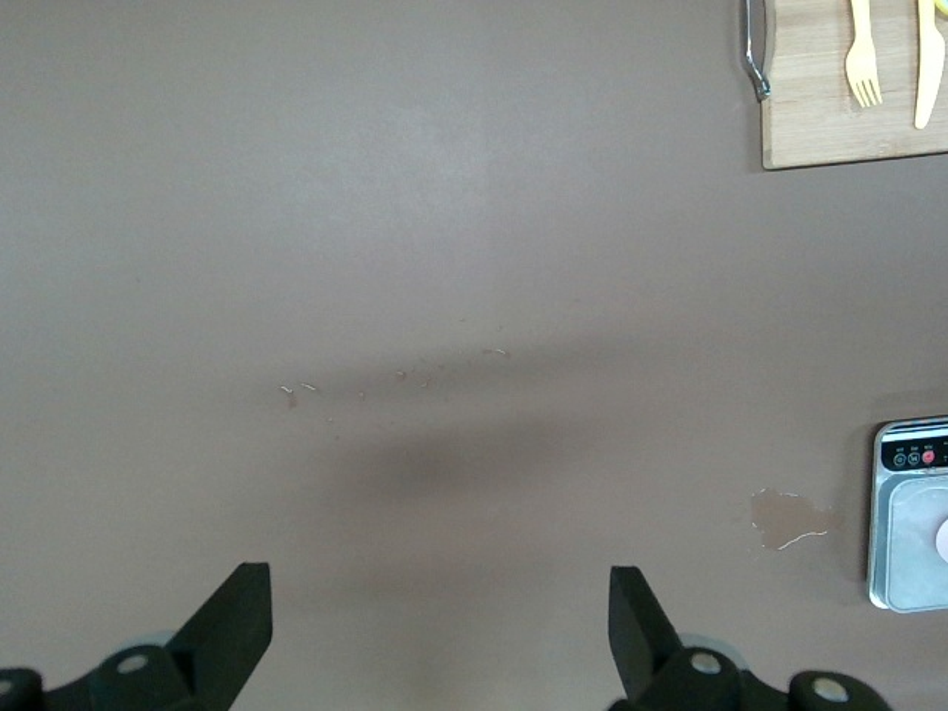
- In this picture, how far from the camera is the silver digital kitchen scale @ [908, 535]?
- Around 56.6cm
